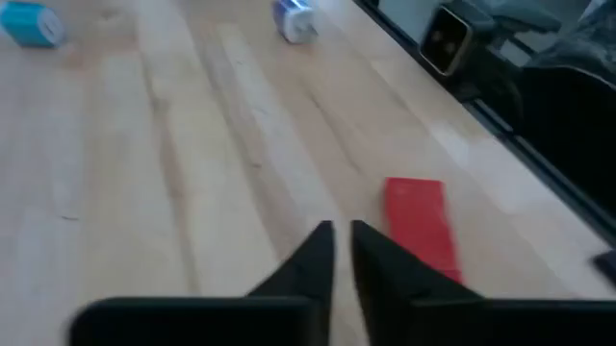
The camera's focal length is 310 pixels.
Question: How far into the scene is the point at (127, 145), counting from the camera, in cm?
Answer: Around 21.2 cm.

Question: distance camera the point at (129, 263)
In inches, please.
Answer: Around 6.4 in.

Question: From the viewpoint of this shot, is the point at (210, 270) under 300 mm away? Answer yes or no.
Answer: Yes.

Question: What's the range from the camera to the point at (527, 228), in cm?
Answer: Around 18.7 cm.

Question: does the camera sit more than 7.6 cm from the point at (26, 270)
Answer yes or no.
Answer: Yes.

